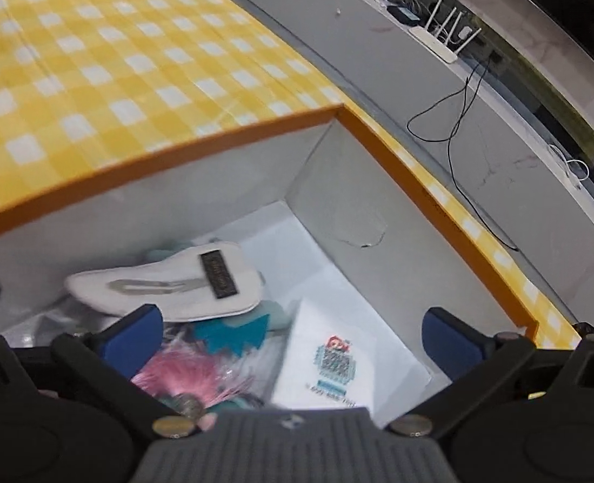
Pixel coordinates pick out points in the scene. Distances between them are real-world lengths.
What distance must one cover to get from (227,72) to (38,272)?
338 millimetres

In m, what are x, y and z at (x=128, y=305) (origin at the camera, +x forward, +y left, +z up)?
(0.202, 0.089, -0.035)

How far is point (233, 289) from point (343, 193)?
0.12 meters

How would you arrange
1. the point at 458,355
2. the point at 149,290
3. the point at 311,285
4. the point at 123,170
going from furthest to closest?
1. the point at 311,285
2. the point at 149,290
3. the point at 123,170
4. the point at 458,355

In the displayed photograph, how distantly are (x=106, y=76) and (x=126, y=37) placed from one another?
0.282 feet

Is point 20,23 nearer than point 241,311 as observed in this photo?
No

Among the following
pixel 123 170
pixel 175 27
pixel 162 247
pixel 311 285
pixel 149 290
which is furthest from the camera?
pixel 175 27

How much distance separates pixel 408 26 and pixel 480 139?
1.616 feet

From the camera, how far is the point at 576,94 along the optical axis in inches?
46.47

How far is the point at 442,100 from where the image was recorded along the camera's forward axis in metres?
1.28

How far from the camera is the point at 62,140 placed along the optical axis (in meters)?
0.28

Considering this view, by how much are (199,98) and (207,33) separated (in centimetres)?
14.7

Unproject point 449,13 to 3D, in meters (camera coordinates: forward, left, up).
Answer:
(1.300, -0.592, 0.865)

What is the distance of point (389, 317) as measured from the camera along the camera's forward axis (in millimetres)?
324

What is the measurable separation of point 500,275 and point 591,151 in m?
1.47

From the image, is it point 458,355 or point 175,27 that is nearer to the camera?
point 458,355

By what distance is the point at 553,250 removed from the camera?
4.130 feet

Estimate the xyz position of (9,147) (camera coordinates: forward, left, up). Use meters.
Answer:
(0.256, 0.227, 0.070)

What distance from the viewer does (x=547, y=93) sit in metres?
1.26

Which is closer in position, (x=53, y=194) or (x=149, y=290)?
(x=53, y=194)

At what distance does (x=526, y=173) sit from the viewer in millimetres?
1216

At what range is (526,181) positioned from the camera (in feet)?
4.02

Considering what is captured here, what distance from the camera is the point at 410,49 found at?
1266 mm
